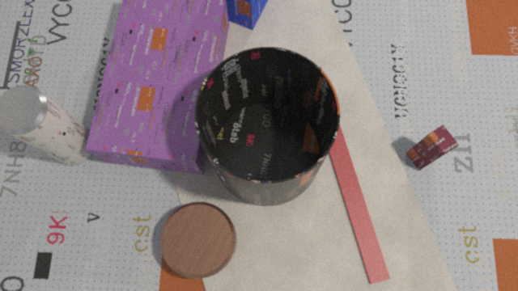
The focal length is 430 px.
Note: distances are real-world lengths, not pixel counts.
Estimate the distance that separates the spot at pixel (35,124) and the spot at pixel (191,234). 19.6 cm
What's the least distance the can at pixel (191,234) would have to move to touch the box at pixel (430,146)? 23.3 cm
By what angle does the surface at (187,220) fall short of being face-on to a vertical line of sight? 0°
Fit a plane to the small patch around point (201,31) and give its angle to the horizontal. 0°
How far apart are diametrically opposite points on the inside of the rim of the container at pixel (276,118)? 13.2 cm
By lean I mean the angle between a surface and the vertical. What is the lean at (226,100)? 0°
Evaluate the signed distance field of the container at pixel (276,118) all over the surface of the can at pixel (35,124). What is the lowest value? 15.0 cm
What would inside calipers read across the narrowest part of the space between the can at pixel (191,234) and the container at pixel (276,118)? 2.3 cm
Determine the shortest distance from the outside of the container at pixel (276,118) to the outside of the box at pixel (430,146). 10.7 cm
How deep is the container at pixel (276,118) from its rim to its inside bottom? 14.4 cm
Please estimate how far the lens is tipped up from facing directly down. 16°
